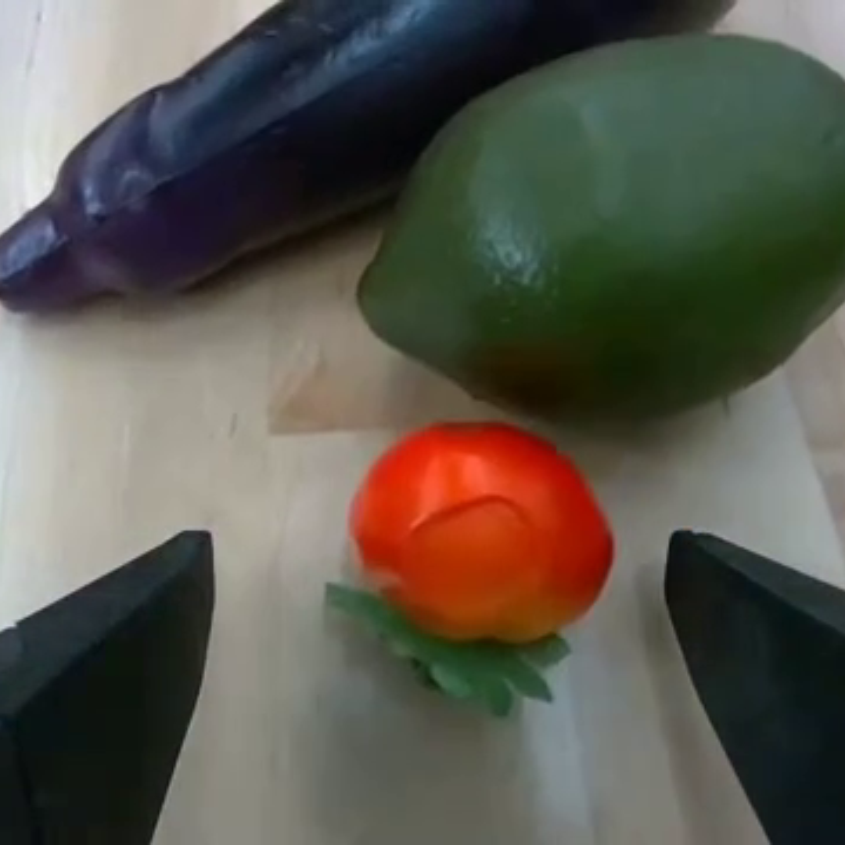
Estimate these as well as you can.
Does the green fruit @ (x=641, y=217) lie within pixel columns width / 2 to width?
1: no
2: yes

2: yes

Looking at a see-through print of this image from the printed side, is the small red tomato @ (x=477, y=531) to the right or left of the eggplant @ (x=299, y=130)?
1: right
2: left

1: right

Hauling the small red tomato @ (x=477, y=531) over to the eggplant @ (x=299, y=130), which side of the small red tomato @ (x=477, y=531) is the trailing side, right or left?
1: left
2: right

2: right

